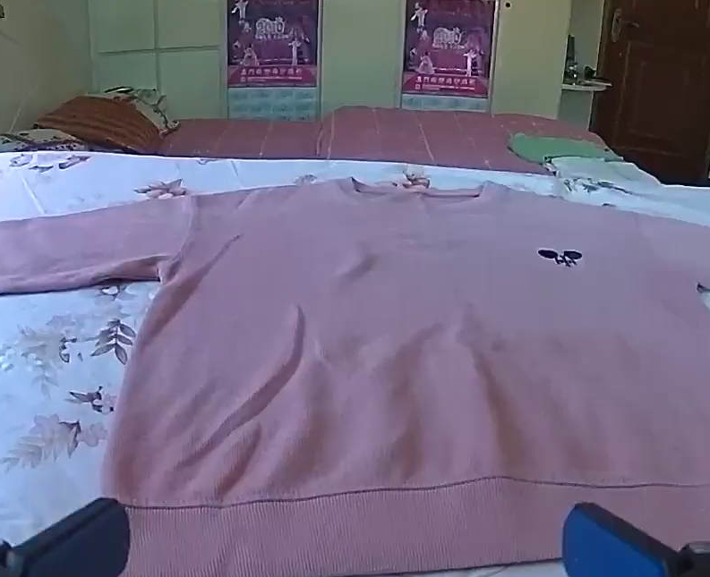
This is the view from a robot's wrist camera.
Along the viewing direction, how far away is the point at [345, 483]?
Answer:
about 13.8 inches
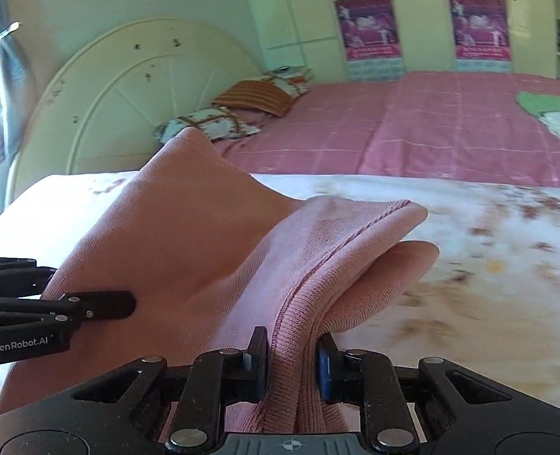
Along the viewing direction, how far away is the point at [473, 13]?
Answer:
about 64.9 inches
